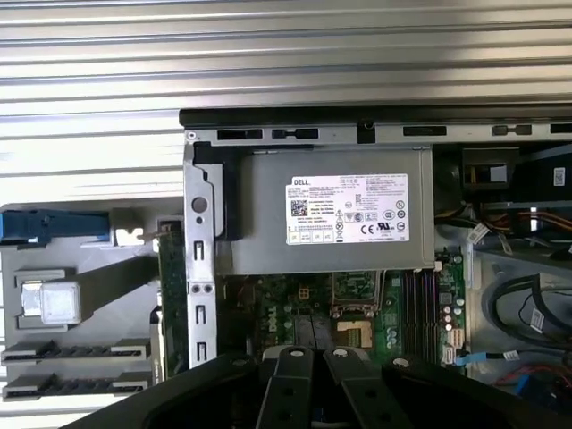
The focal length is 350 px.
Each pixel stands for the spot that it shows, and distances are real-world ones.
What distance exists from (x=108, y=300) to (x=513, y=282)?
1.308 feet

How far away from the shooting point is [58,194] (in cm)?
37.7

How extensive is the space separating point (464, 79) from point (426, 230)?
0.773ft

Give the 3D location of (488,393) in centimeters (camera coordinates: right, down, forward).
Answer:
(5.1, 4.4, 8.8)

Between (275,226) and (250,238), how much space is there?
17 millimetres

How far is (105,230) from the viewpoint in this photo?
0.333m

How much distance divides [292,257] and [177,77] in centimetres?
26.1

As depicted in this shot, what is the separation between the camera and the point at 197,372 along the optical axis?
0.100m

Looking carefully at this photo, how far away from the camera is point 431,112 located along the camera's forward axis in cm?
21.3

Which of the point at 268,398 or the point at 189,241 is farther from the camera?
the point at 189,241

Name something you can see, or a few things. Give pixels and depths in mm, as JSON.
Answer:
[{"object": "ram", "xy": [171, 290], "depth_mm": 315}]

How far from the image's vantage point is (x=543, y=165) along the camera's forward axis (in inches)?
9.84

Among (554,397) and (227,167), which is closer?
(227,167)

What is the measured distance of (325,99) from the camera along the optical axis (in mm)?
374

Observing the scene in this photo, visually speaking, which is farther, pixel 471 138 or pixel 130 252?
pixel 130 252

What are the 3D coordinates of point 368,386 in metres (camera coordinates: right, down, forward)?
(0.021, 0.043, 0.091)

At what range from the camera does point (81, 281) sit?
241 mm

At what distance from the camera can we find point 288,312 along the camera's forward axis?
36.5 cm
